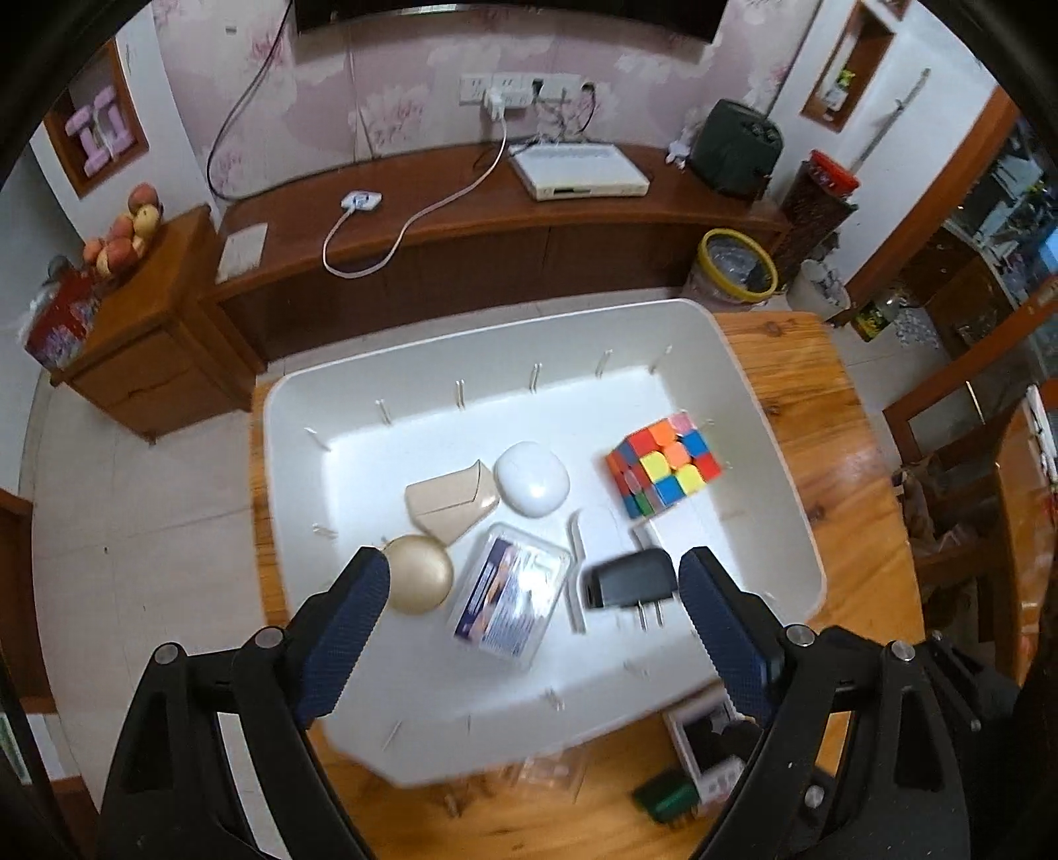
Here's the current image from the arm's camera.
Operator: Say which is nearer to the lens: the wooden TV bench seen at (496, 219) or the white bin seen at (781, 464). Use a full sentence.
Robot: Between the wooden TV bench seen at (496, 219) and the white bin seen at (781, 464), the one that comes first in depth is the white bin.
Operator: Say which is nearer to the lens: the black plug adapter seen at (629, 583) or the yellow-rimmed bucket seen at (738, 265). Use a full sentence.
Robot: Between the black plug adapter seen at (629, 583) and the yellow-rimmed bucket seen at (738, 265), the one that comes first in depth is the black plug adapter.
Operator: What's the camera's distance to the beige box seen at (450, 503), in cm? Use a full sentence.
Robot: Relative to the camera, the beige box seen at (450, 503) sits at a depth of 25.7 centimetres.
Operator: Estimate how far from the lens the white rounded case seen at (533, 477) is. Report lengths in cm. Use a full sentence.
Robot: Along the camera's viewing axis, the white rounded case seen at (533, 477) is 27.4 centimetres out.
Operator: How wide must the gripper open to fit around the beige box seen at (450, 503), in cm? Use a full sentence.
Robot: The estimated width of the beige box seen at (450, 503) is 4.0 centimetres.
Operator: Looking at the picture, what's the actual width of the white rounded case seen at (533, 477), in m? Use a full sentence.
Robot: The white rounded case seen at (533, 477) measures 0.048 metres across.
